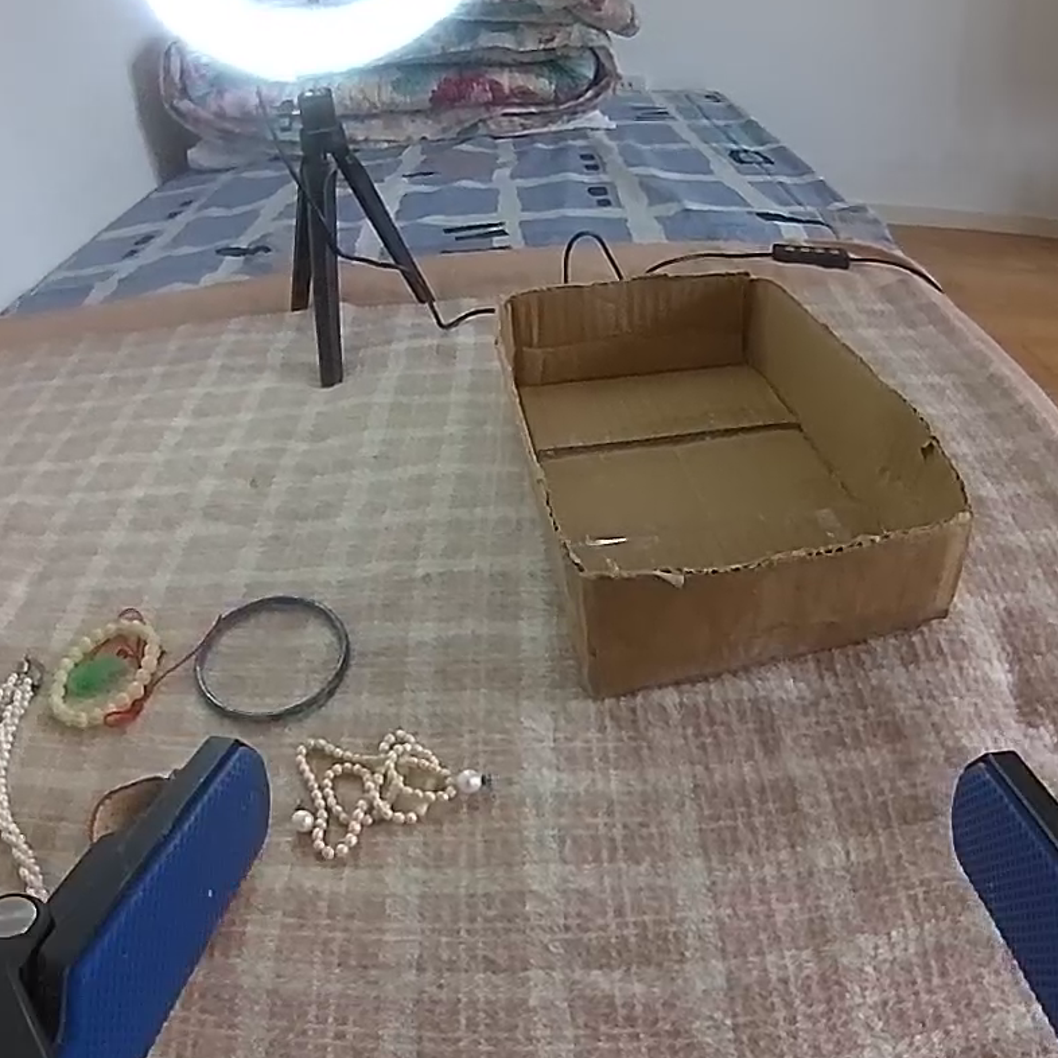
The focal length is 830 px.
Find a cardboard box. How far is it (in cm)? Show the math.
Location: (742, 494)
Edges: (543, 501), (918, 414)
Size in pixels = √((918 - 543)² + (501 - 414)²) = 385 px
True size ≈ 18.9 cm
Depth = focal length × true size / size in pixels = 830 × 18.9 / 385 = 40.7 cm
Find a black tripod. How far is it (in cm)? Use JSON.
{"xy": [323, 148], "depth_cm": 51.2}
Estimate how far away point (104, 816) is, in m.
0.264
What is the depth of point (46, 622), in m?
0.346
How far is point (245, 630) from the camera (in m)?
0.348
